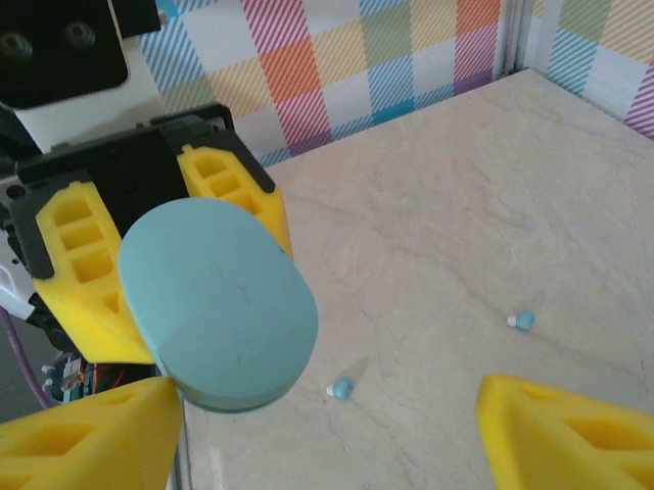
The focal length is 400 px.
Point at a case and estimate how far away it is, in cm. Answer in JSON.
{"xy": [220, 300], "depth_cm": 9.7}
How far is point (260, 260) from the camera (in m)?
0.104
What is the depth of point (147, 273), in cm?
10.0
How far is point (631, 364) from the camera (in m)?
0.380
